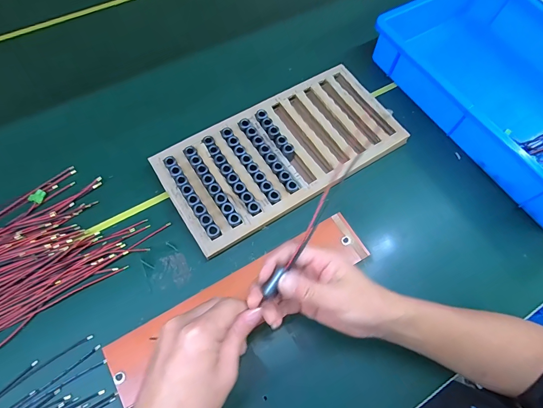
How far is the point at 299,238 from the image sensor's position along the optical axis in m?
0.334

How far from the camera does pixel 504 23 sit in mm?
593

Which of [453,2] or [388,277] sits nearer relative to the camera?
[388,277]

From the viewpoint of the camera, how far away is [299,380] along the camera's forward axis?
39.7 centimetres

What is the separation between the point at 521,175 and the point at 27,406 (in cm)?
68.1

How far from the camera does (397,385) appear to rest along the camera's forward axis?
399 millimetres

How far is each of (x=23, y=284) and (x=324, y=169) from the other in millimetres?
426

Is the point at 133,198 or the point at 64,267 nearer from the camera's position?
the point at 64,267

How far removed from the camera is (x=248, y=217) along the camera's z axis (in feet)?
1.456

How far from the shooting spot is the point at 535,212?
0.476 meters

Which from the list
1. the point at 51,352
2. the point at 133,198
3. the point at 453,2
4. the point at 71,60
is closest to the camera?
the point at 51,352

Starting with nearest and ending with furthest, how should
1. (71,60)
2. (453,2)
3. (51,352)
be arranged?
1. (51,352)
2. (453,2)
3. (71,60)

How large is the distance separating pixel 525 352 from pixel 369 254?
18.7cm

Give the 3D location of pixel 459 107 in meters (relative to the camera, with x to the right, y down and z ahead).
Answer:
(0.274, -0.140, 0.482)

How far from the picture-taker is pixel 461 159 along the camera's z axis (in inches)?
20.91

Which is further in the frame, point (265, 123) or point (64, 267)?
point (265, 123)

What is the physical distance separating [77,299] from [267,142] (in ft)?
1.088

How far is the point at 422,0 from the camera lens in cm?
53.8

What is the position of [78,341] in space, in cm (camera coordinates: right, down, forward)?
(-23.2, 16.6, 39.1)

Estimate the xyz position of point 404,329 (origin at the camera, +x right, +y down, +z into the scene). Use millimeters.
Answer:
(135, 128, 335)

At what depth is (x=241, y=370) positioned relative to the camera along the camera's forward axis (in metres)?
0.384

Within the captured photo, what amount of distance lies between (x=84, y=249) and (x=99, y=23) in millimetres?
495

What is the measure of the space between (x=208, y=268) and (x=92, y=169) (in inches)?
9.13
